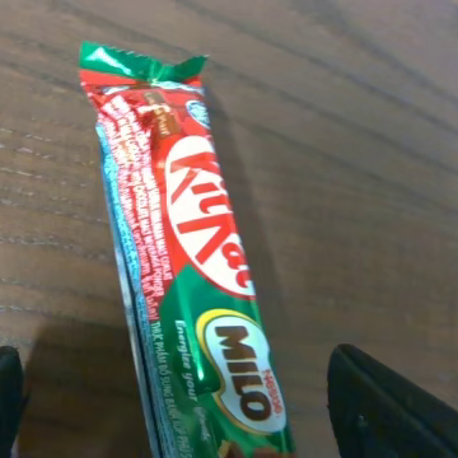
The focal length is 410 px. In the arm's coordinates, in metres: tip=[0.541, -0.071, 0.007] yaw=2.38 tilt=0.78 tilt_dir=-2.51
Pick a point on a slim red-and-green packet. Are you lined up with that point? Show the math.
Slim red-and-green packet: pixel (215, 411)
Where the gripper would land if it went straight down: (169, 378)
Offset right in the picture ~ 0.008 m
Offset up in the picture ~ -0.007 m
Picture right, in the arm's axes = (cos(yaw), sin(yaw)) = (cos(2.38), sin(2.38)) = (-0.724, 0.690)
Picture up, in the arm's axes = (-sin(yaw), cos(yaw)) = (-0.690, -0.724)
Move = offset right * picture right + offset up * picture up = 0.008 * (-0.724, 0.690) + (-0.007) * (-0.690, -0.724) = (-0.001, 0.011) m
New position = tip + move = (0.541, -0.071) + (-0.001, 0.011) = (0.540, -0.060) m
Length of the move = sqrt((-0.001)**2 + 0.011**2) = 0.011 m
Lined up (within 0.02 m)? 0.011 < 0.02, so yes
